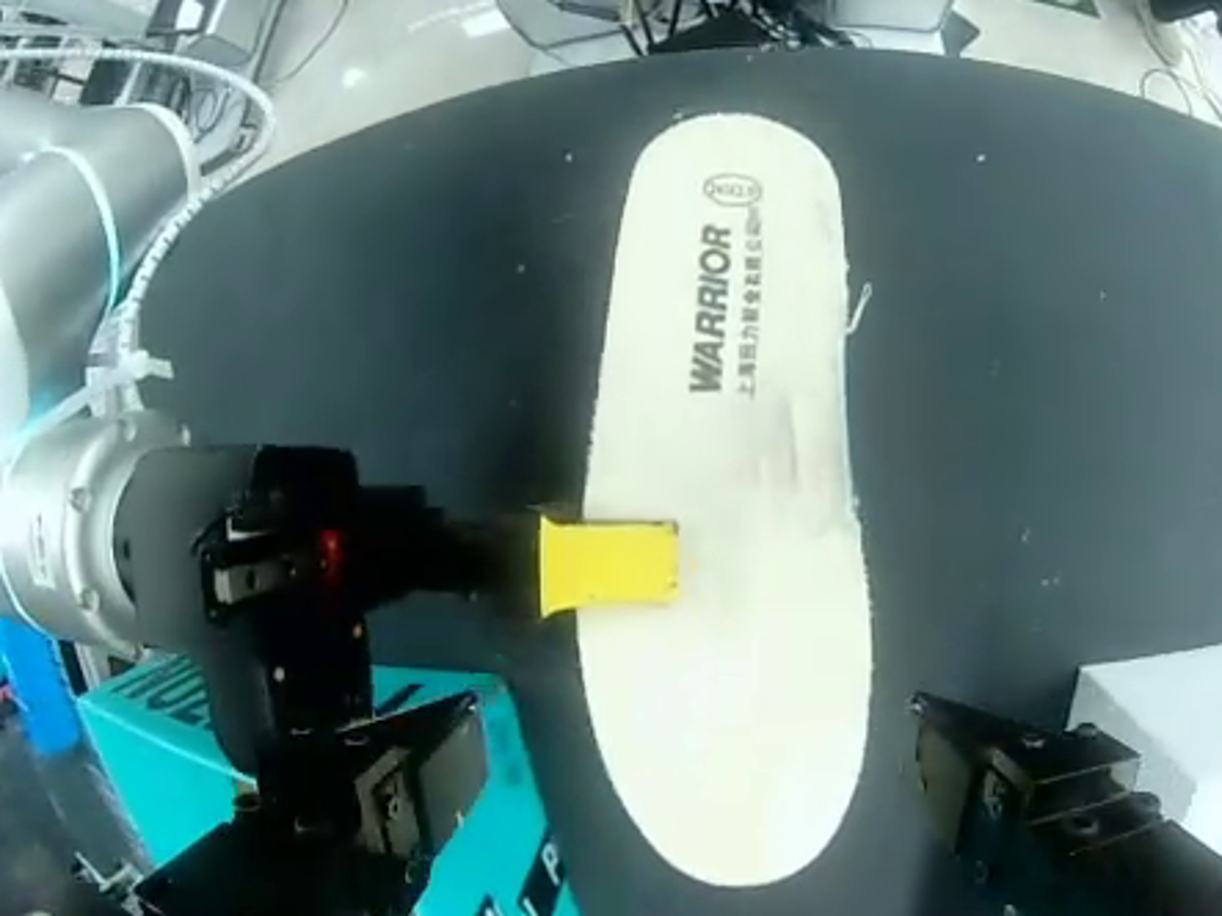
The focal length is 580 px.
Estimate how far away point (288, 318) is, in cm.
32.7
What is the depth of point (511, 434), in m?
0.323
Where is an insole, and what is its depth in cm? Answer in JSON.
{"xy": [732, 691], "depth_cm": 16.0}
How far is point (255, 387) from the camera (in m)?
0.340
